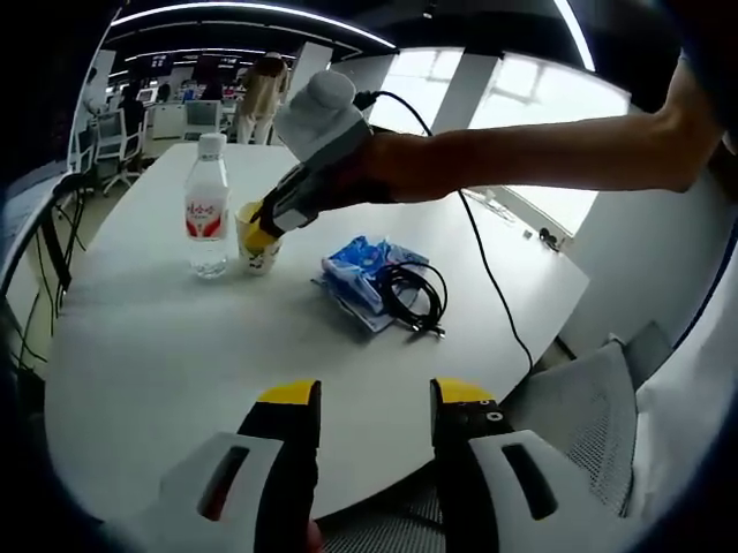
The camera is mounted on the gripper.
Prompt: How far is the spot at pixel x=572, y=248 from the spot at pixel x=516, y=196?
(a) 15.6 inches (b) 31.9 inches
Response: (b) 31.9 inches

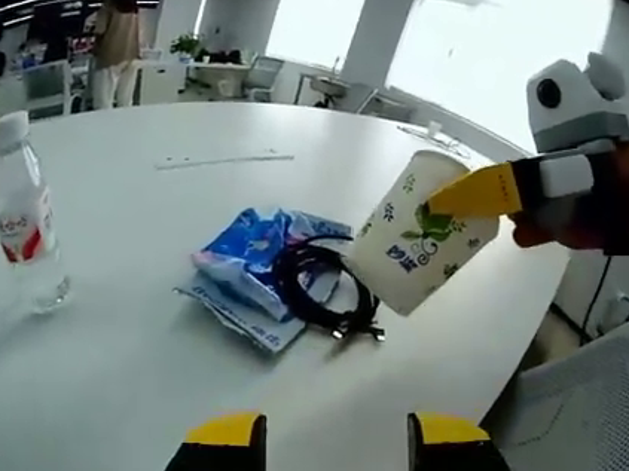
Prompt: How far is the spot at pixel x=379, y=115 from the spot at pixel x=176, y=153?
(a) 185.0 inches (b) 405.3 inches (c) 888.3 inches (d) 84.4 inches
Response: (d) 84.4 inches

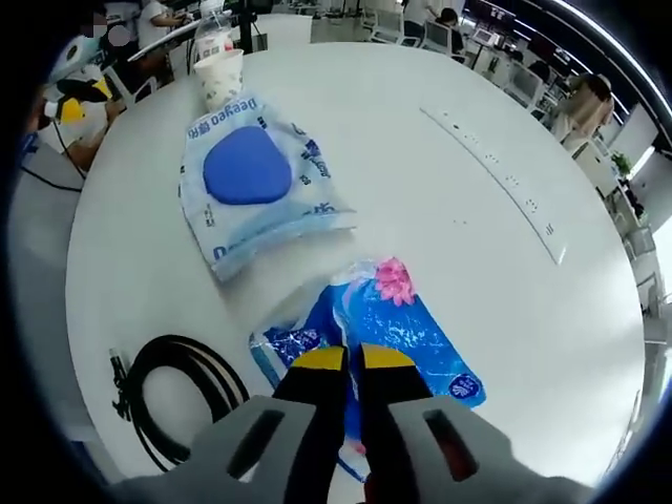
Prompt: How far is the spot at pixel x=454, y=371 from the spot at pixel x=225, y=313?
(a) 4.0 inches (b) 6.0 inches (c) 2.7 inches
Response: (b) 6.0 inches

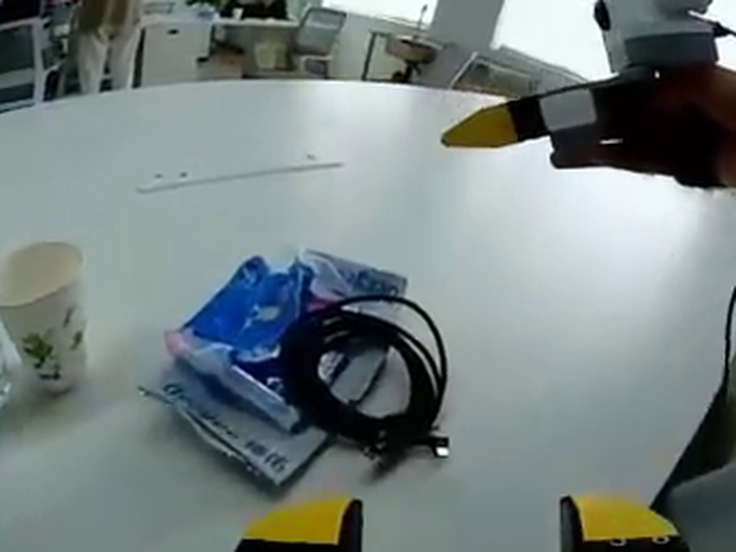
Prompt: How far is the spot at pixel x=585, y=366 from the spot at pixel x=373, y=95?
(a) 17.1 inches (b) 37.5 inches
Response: (b) 37.5 inches

